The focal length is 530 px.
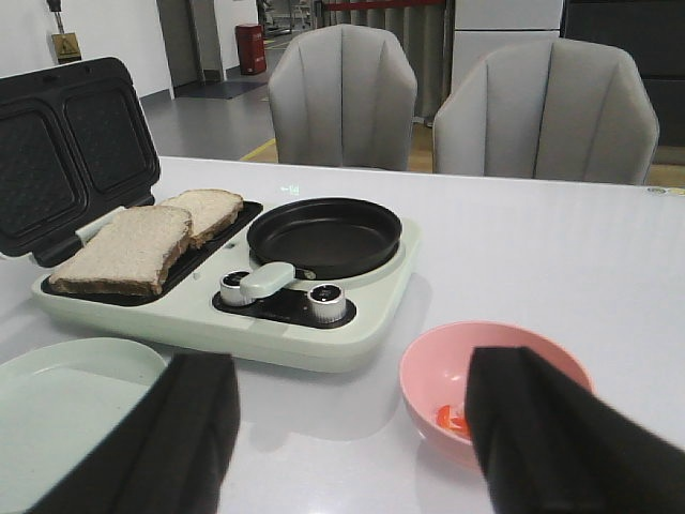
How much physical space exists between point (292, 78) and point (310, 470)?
5.013 ft

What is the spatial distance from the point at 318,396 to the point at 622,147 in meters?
0.98

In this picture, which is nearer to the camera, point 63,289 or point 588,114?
point 63,289

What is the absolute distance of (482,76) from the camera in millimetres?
1265

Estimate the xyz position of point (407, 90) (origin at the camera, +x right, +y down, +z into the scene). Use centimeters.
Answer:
(21.2, -48.2, 165.3)

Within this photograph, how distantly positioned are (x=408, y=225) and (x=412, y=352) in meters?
0.23

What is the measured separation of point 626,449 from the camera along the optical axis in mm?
76

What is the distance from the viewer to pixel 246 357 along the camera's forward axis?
459 millimetres

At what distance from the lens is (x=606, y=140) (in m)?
1.16

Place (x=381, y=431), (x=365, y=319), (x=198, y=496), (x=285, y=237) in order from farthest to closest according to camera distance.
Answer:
(x=285, y=237) > (x=365, y=319) > (x=381, y=431) > (x=198, y=496)

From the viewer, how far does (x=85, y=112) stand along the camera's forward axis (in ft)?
1.98

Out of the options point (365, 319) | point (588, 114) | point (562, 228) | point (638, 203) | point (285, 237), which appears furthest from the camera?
point (588, 114)

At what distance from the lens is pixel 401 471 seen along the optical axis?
379 mm

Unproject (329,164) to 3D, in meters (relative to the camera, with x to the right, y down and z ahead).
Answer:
(-0.037, -0.286, 1.874)

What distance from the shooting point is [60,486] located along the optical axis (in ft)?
0.23

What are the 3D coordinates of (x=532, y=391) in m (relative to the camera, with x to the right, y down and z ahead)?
(0.035, 0.026, 0.095)

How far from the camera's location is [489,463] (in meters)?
0.10

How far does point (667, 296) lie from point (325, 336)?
0.38 metres

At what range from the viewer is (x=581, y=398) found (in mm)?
88

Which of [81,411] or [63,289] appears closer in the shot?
[81,411]

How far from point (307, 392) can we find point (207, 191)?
34.3 cm

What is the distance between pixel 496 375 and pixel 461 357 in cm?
34.0

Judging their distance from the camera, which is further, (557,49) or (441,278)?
(557,49)
